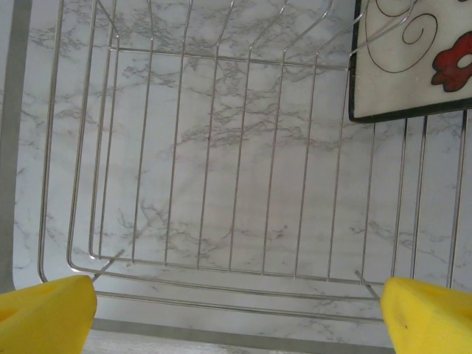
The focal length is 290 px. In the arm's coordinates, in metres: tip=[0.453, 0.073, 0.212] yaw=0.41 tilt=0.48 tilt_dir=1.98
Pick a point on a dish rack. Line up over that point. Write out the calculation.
Dish rack: pixel (315, 63)
Going straight down, the gripper lands at: (238, 226)
Error right in the picture ≈ 0.074 m
Error up in the picture ≈ 0.161 m
Picture right, in the arm's axes = (cos(yaw), sin(yaw)) = (cos(0.41), sin(0.41)) = (0.917, 0.399)
Picture up, in the arm's axes = (-sin(yaw), cos(yaw)) = (-0.399, 0.917)
Move = error right · picture right + error up · picture up = 0.074 · (0.917, 0.399) + 0.161 · (-0.399, 0.917) = (0.004, 0.177) m
Goal = tip + move = (0.453, 0.073) + (0.004, 0.177) = (0.457, 0.250) m
Distance to move = √(0.004² + 0.177²) = 0.177 m
Lined up already (within 0.02 m)? 0.177 ≥ 0.02, so no
